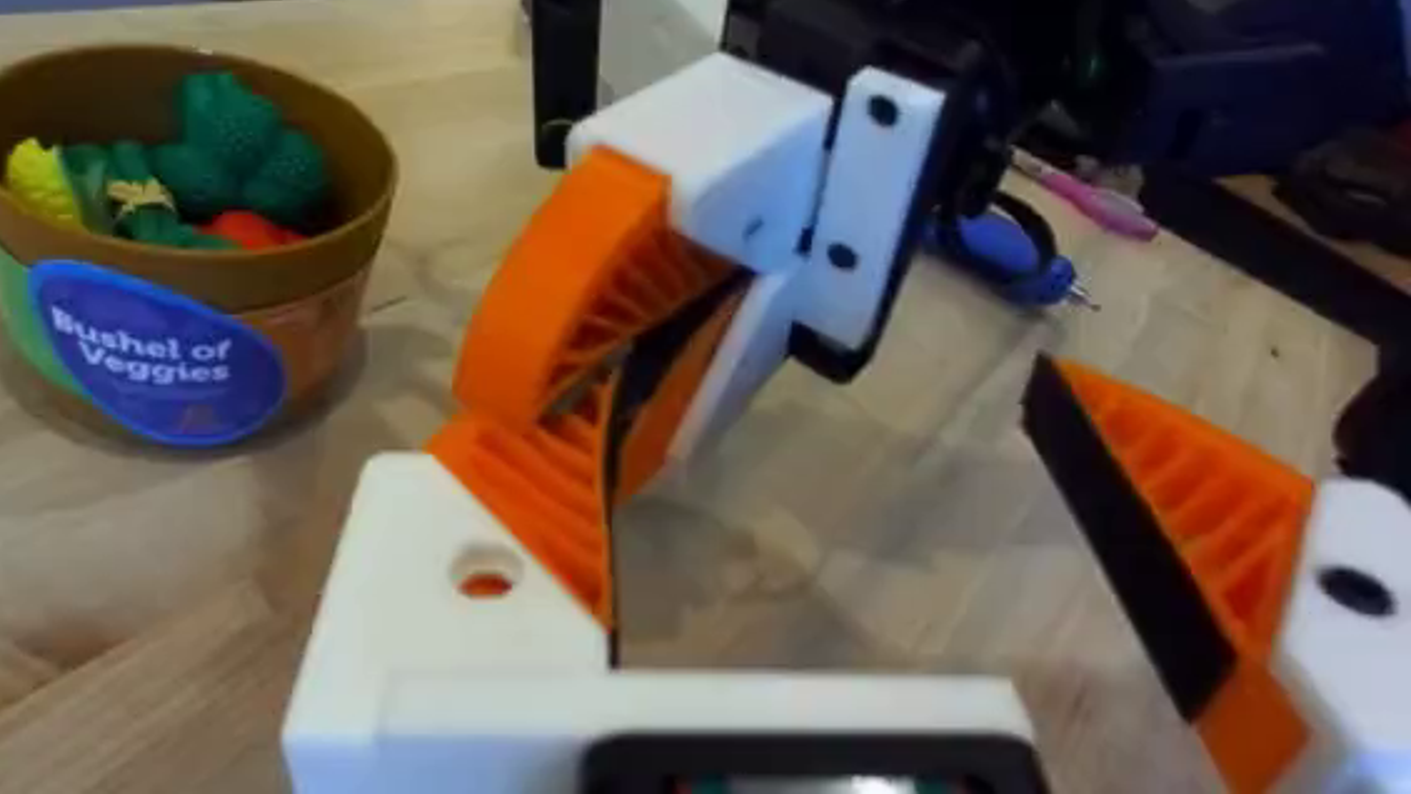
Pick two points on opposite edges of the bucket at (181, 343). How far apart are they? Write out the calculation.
Actual size ≈ 15.1 cm
Opposite edges: (103, 424), (203, 53)
Apparent size = √((203 - 103)² + (424 - 53)²) = 384 px
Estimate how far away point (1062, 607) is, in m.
0.414
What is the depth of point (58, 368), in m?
0.302
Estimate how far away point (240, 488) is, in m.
0.329
